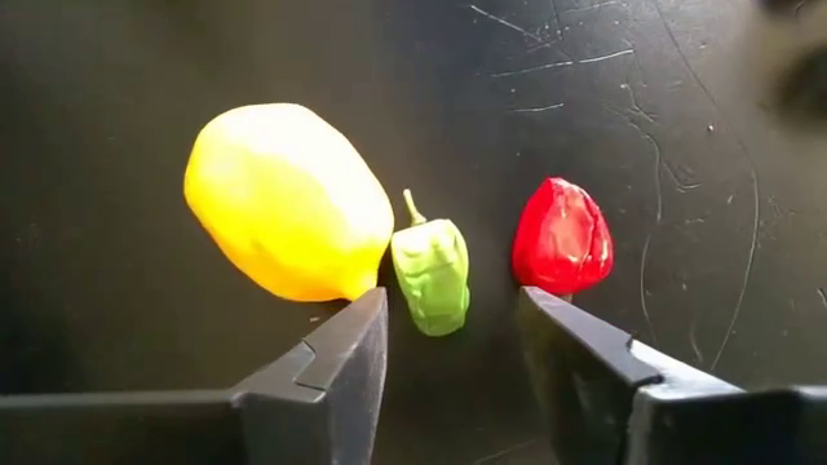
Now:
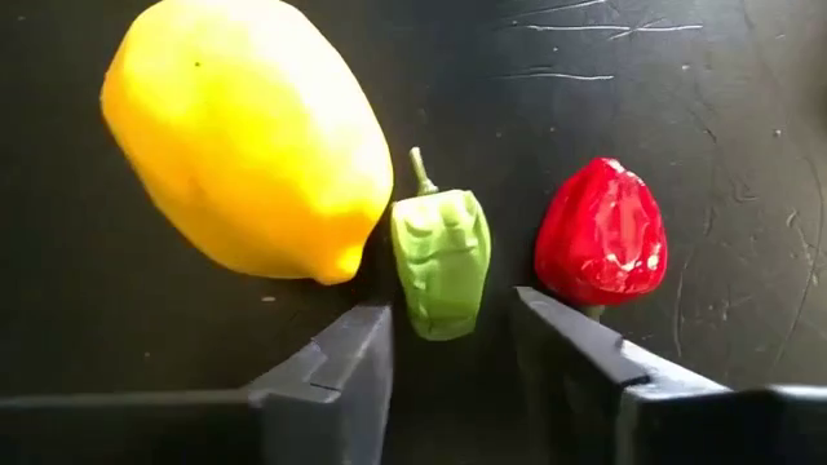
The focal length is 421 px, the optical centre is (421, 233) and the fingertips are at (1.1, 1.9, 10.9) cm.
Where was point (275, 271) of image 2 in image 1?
[316, 296]
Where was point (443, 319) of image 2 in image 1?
[437, 318]
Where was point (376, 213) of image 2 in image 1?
[383, 243]
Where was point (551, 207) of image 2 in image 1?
[521, 220]
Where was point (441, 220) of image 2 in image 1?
[428, 243]
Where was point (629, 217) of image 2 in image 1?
[576, 222]
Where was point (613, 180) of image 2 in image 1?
[560, 195]
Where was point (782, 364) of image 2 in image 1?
[738, 324]
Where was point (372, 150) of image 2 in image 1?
[373, 200]
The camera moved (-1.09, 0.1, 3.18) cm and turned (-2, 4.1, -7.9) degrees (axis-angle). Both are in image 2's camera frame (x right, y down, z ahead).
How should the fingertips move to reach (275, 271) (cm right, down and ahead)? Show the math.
In image 1: (316, 296)
Lens distortion: small
Without the rotation = (316, 296) rotated by (2, -4.1, 7.9) degrees = (277, 265)
Parallax in y = 265 − 271 = -6 px, too small to triangulate
Depth by eye ≈ 9.2 cm
Right of the camera = (x − centre x) × depth / focal length = (275 − 421) × 9.2 / 421 = -3.2 cm
Down from the camera = (y − centre y) × depth / focal length = (271 − 233) × 9.2 / 421 = 0.8 cm
From the fingertips = (right, down, depth) − fingertips = (-3.2, 0.8, 9.2) − (1.1, 1.9, 10.9) = (-4.3, -1.1, -1.7) cm
Would closing now pinch that exact spot? maybe
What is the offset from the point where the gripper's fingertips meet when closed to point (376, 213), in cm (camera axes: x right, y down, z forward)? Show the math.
In image 1: (383, 243)
Lens distortion: small
Without the rotation = (383, 243) rotated by (2, -4.1, 7.9) degrees = (352, 221)
Parallax in x = 352 − 376 = -24 px
Pixels from centre = 352 − 421 = -69 px
Depth = (focal length × move right − pixels from centre × move ahead) / parallax = (421 × (-1.09) − (-69) × 3.18) / (-24) = (-458.89 − (-219.42)) / (-24) = -239.47 / (-24) = 10.0 cm
Right of the camera = (x − centre x) × depth / focal length = (376 − 421) × 10.0 / 421 = -1.1 cm
Down from the camera = (y − centre y) × depth / focal length = (213 − 233) × 10.0 / 421 = -0.5 cm
From the fingertips = (right, down, depth) − fingertips = (-1.1, -0.5, 10.0) − (1.1, 1.9, 10.9) = (-2.2, -2.4, -0.9) cm
Would closing now pinch that exact spot? no
